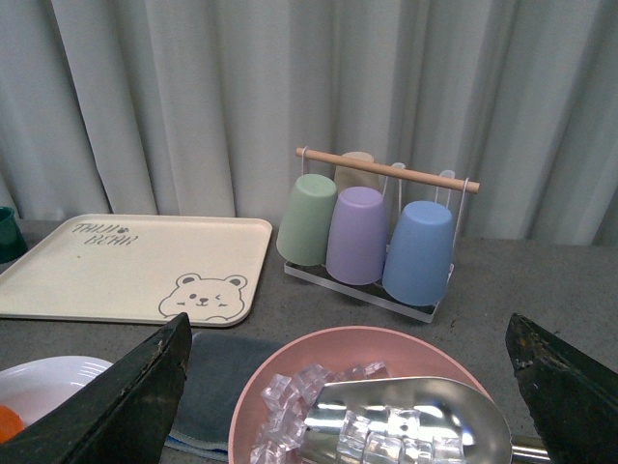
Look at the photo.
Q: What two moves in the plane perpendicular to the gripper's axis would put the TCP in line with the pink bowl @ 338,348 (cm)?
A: right by 1.8 centimetres; down by 20.1 centimetres
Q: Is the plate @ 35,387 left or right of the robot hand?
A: left
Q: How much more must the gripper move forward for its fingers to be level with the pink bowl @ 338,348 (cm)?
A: 18.4 centimetres
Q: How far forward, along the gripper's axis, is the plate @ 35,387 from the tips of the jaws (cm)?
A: 18.6 centimetres
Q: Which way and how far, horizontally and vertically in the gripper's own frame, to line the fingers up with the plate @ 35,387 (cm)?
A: left by 29.2 centimetres; down by 26.1 centimetres
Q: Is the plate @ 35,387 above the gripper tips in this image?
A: no
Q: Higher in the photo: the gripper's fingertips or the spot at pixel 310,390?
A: the gripper's fingertips
